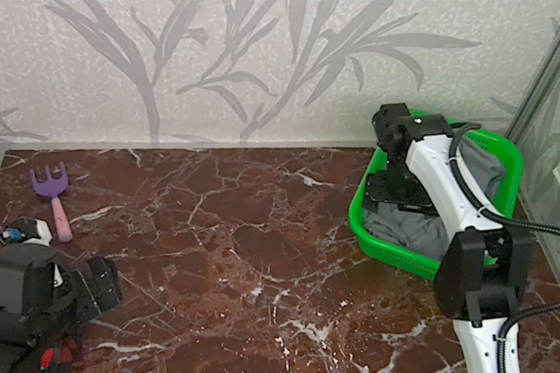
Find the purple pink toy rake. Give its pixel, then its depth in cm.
(52, 185), 117.0 cm
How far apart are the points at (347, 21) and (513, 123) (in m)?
0.479
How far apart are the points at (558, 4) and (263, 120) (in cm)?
60.4
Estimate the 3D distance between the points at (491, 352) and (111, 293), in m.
0.481
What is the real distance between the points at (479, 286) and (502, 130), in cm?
68.6
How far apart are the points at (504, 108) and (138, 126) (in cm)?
81.8
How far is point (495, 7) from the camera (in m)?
1.034
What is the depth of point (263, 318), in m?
0.984
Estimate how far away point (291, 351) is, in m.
0.941
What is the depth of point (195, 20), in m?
1.055
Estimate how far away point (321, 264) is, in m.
1.055
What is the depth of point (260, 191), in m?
1.172
